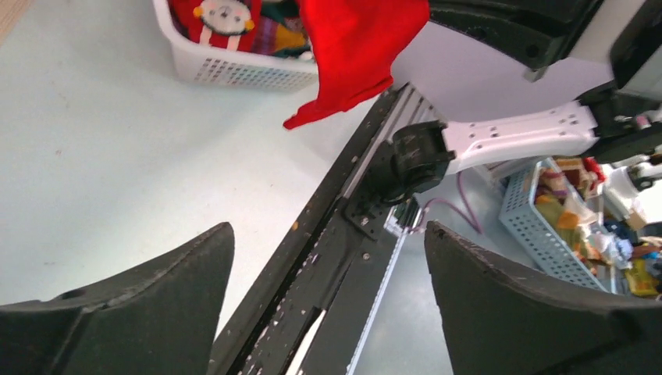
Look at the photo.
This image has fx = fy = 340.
Q: What is the depth value of the surface at <101, 37> (m)? Return JSON.
A: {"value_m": 0.417}
Q: Need depth of the surface at <100, 68> from the camera. [m] Return JSON.
A: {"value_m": 0.401}
Q: Which one is deeper in the image, the surface at <41, 169> or the surface at <235, 133>? Return JSON.
A: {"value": "surface at <235, 133>"}
Q: Distance of the surface at <242, 27> from the lens (m)? Return JSON.
A: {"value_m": 0.408}
Q: Please determine how far apart the surface at <41, 169> and the surface at <235, 133> are. [m] Return JSON.
A: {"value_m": 0.213}
